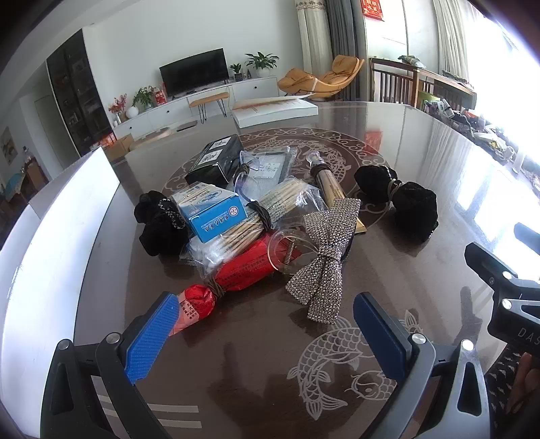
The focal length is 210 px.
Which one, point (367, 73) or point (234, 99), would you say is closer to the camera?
point (367, 73)

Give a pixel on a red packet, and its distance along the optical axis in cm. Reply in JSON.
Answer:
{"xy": [243, 270], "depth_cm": 16.0}

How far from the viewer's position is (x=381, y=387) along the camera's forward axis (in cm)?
10.2

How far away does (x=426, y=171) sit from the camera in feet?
0.849

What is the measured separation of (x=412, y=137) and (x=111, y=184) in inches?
26.45

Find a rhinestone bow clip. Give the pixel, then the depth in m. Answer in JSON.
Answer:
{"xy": [324, 260], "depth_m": 0.127}

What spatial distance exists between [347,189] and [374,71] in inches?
99.68

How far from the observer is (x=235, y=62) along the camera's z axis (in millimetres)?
2088

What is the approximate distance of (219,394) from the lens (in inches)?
4.63

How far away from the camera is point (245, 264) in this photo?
162mm

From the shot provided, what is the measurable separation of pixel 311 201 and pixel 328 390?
166 mm

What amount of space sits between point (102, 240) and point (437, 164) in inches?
23.37

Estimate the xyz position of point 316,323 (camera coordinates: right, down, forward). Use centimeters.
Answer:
(4.0, 6.8, 14.7)

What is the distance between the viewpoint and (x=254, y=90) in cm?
229.8

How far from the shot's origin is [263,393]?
0.116 meters

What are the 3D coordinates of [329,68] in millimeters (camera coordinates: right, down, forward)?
(850, -2168, 1960)

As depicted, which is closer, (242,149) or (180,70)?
(242,149)

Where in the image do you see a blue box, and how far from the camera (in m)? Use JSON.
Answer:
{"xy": [213, 213], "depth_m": 0.147}

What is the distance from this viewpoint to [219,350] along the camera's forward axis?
0.141 metres

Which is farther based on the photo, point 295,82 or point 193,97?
point 193,97
